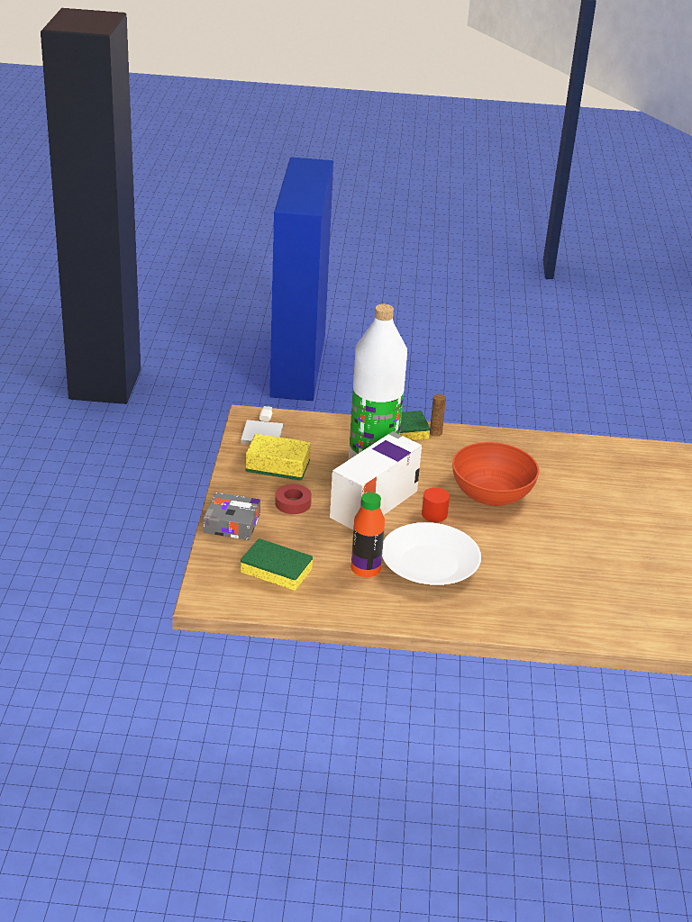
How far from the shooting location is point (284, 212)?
3.808 m

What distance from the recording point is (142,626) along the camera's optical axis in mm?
3264

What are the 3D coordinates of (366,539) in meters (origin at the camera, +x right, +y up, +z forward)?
(0.032, -0.123, 2.095)

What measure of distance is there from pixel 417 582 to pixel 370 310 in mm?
2669

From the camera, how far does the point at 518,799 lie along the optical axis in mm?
2873

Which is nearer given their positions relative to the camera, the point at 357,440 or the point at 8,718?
the point at 357,440

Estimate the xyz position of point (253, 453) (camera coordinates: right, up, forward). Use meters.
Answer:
(-0.161, 0.013, 2.338)

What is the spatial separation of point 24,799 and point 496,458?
1250 mm

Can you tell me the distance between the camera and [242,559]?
2.116 meters

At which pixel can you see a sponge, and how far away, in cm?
(277, 564), 211.1 cm

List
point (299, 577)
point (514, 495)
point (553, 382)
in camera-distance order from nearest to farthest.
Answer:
1. point (299, 577)
2. point (514, 495)
3. point (553, 382)

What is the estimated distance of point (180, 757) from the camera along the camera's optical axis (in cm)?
292.1

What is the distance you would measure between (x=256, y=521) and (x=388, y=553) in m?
0.234

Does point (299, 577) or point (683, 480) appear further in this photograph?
point (683, 480)

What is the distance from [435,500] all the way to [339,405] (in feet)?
6.285

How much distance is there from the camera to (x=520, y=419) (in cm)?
413.2

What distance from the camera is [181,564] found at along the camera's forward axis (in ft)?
11.367

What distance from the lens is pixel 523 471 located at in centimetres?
235.6
